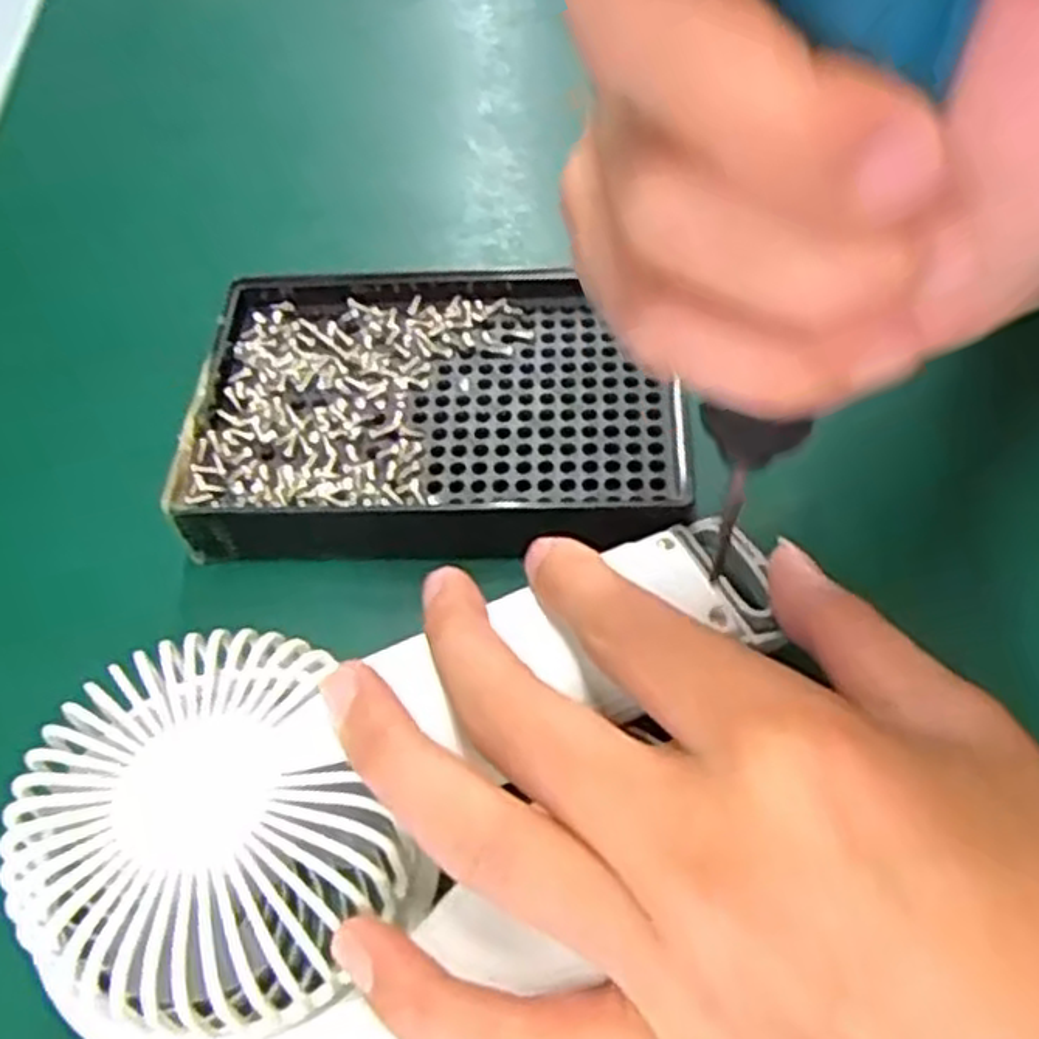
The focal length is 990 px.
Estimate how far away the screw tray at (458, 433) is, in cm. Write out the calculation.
Edge pixels: (175, 446), (689, 436)
True span ≈ 14.9 cm
Span in pixels = √((689 − 175)² + (446 − 436)²) = 514 px
Distance from the camera = focal length × true span / span in pixels = 990 × 14.9 / 514 = 28.7 cm
